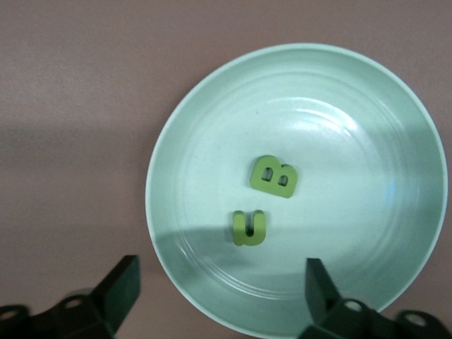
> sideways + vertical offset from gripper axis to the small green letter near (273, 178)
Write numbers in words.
Right three centimetres, up five centimetres
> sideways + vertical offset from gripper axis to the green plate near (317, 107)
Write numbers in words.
Right six centimetres, up ten centimetres
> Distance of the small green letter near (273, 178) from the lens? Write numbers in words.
Twenty centimetres
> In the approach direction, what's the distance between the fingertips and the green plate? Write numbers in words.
Four centimetres
